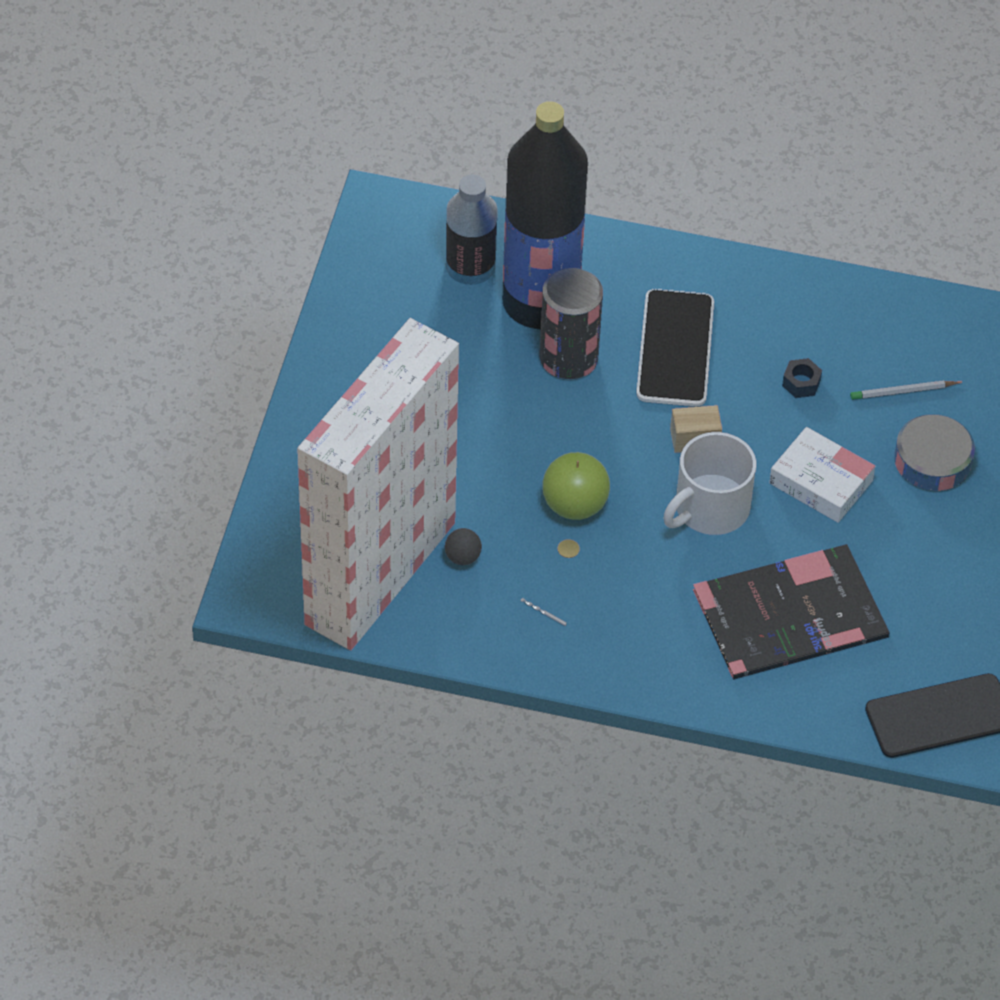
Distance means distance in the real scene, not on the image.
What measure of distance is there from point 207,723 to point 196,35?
1235mm

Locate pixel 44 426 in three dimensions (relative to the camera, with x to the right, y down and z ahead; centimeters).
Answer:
(-62.9, -10.2, 477.5)

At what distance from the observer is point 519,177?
371.4cm

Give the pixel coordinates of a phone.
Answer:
(936, 715)

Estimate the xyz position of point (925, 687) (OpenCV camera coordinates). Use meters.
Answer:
(0.444, 0.196, 3.611)

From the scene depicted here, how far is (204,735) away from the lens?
4.48 meters

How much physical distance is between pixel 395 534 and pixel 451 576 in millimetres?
129

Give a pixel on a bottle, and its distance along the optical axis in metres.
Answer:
[542,212], 3.736 metres

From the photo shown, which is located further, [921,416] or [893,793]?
[893,793]

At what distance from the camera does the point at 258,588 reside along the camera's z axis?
3.68m

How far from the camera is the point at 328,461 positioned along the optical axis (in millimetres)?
3391

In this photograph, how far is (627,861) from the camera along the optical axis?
4383 millimetres

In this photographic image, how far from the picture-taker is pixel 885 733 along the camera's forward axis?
3.58 m

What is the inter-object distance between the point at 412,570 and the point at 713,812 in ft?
2.93

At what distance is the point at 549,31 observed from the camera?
5.25m

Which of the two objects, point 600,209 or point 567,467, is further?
point 600,209

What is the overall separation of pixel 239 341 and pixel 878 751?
1.58 metres

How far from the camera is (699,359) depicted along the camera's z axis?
386.4 centimetres

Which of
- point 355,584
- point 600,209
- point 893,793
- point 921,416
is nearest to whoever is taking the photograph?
point 355,584
